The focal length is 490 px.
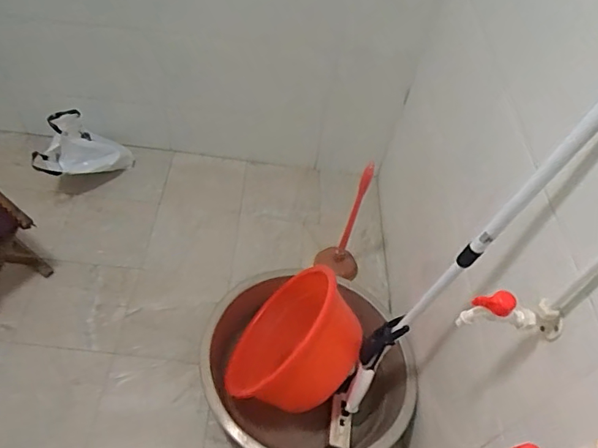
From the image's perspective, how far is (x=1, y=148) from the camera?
5.706ft

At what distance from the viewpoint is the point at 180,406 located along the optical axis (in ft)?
4.084

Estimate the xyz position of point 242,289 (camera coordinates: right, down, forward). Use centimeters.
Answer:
(-16.0, 18.3, 135.9)

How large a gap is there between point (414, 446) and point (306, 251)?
71.8cm

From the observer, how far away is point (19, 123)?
1.673 metres

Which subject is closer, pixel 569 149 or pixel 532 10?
pixel 569 149

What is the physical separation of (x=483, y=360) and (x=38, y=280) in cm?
119.7

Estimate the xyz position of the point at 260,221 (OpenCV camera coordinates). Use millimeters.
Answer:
(-136, -8, 1682)

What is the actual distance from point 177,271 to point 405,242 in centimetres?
75.0

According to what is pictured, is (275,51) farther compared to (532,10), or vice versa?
(275,51)

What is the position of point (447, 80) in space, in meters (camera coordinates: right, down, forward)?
(0.476, -0.463, 1.618)

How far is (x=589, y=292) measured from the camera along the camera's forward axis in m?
0.707

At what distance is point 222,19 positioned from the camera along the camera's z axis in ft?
4.770

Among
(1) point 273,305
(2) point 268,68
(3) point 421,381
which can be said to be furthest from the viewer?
(2) point 268,68

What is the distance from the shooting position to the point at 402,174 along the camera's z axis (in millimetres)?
1701

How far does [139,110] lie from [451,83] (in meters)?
1.075

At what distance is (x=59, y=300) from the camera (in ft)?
4.465

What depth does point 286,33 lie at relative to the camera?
1533mm

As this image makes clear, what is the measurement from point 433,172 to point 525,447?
1149mm

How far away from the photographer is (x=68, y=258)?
1.483 metres

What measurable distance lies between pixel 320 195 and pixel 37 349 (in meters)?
1.022

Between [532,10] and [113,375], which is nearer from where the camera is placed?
[113,375]

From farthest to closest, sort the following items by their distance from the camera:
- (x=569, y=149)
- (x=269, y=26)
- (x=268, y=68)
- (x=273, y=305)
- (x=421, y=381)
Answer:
(x=268, y=68) > (x=269, y=26) > (x=273, y=305) > (x=421, y=381) > (x=569, y=149)
